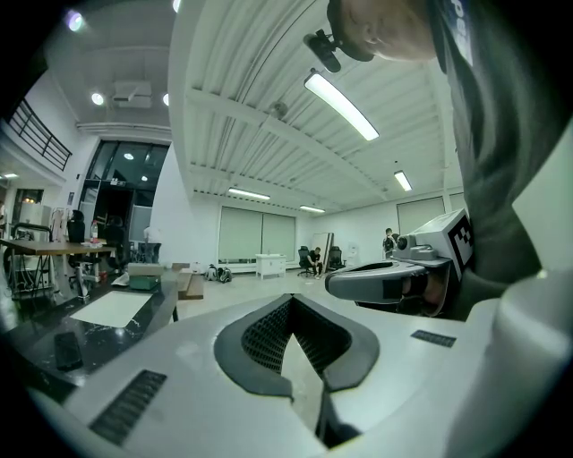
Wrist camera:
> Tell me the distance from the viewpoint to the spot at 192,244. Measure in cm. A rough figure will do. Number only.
413
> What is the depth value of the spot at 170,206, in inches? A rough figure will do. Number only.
148
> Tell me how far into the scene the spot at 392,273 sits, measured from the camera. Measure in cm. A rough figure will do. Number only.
11
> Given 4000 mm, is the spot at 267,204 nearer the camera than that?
no
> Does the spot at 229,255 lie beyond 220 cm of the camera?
yes
